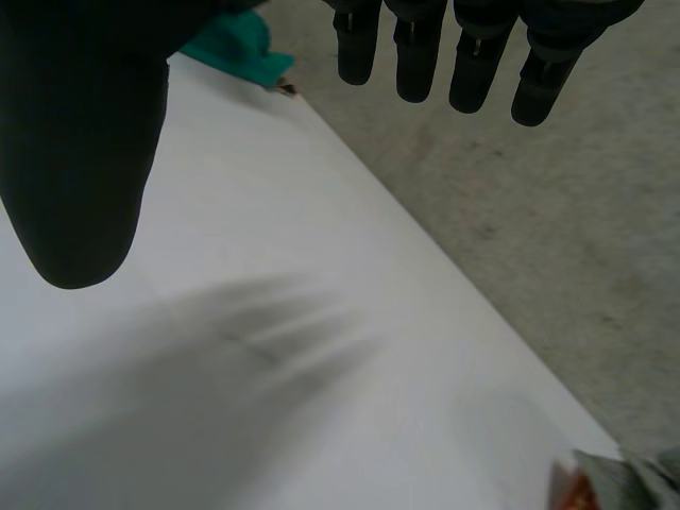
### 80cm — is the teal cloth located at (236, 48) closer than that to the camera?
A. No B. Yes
B.

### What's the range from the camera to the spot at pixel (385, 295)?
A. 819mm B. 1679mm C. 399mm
C.

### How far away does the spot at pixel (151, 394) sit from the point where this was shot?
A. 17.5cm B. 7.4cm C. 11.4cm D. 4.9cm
A.

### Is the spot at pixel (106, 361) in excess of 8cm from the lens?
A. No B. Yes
B.

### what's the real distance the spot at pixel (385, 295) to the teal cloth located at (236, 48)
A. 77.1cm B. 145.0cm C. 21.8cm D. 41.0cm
D.

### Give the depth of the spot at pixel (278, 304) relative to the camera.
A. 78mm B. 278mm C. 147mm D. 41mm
B.

